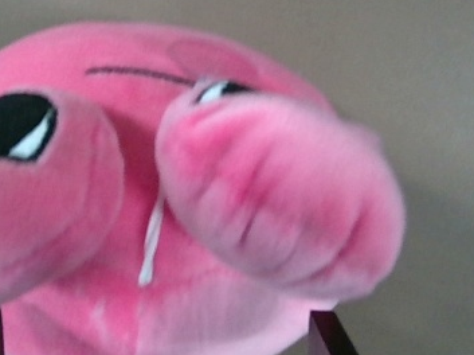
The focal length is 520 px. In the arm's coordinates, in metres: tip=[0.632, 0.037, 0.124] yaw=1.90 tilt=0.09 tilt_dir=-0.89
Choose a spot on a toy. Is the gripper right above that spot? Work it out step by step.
Toy: pixel (145, 188)
Going straight down, the gripper lands at: (161, 323)
Gap right in the picture ~ 0.001 m
Gap up in the picture ~ 0.049 m
Picture right, in the arm's axes = (cos(yaw), sin(yaw)) = (cos(1.90), sin(1.90)) = (-0.323, 0.946)
Picture up, in the arm's axes = (-sin(yaw), cos(yaw)) = (-0.946, -0.323)
Move = gap right * picture right + gap up * picture up = 0.001 * (-0.323, 0.946) + 0.049 * (-0.946, -0.323) = (-0.047, -0.015) m
New position = tip + move = (0.632, 0.037) + (-0.047, -0.015) = (0.585, 0.022) m
Length of the move = sqrt((-0.047)**2 + (-0.015)**2) = 0.049 m
Lined up (within 0.02 m)? 0.049 >= 0.02, so no
